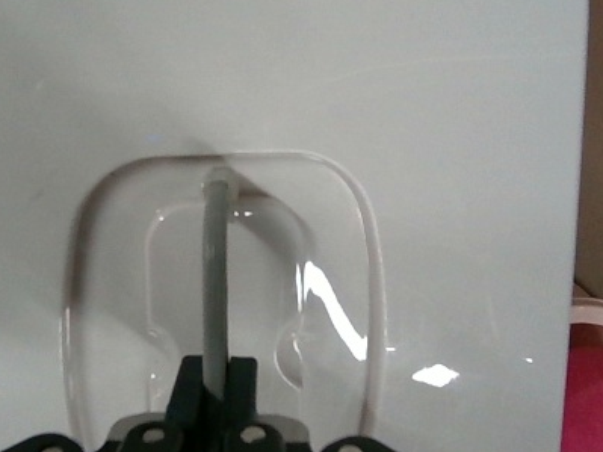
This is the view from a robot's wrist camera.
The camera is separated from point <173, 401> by 13.7cm.
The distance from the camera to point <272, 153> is 17.3cm.
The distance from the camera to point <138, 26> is 15.8cm.
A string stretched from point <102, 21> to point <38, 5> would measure 1.8cm.
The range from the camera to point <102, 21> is 15.6cm.
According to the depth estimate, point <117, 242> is 17.3cm from the camera.
